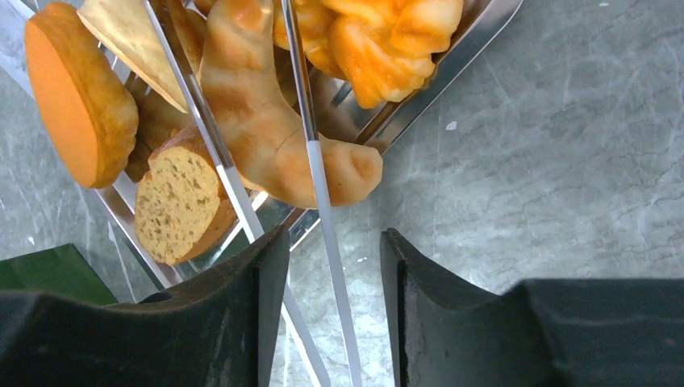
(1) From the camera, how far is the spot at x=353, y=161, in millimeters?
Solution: 165 millimeters.
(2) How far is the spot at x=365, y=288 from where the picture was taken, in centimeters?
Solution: About 21.8 centimeters from the camera.
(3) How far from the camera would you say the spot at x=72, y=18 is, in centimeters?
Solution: Estimated at 21.9 centimeters.
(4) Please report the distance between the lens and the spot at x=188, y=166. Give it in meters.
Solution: It's 0.232 meters away.
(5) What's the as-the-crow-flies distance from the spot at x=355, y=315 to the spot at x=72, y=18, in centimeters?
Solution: ~26.1 centimeters
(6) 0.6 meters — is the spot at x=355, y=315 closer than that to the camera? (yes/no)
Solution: Yes
